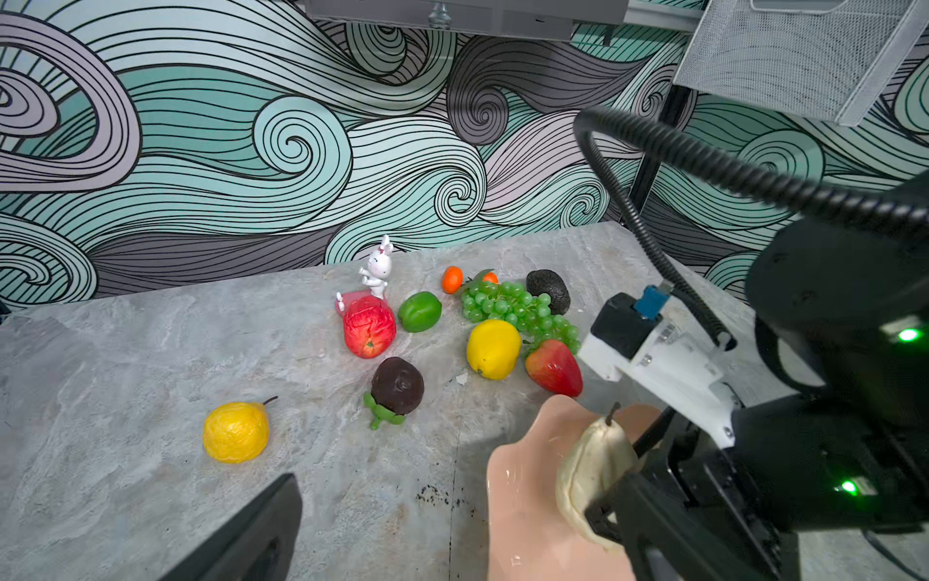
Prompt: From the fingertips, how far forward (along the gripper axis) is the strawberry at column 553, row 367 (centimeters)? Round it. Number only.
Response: 26

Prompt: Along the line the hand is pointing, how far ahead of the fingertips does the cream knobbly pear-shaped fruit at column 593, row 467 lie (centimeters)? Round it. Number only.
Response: 10

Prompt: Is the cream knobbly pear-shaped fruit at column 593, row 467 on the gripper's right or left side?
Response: right

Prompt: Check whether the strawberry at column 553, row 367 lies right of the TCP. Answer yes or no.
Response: Yes

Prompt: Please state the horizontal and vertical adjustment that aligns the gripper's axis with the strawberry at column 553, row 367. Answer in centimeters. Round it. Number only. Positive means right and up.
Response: (12, -16)

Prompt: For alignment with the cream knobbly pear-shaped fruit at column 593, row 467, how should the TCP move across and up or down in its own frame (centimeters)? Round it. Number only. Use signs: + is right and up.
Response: (10, -12)

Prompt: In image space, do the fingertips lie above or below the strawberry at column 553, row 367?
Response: Below

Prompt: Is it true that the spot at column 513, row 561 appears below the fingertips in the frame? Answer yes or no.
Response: Yes

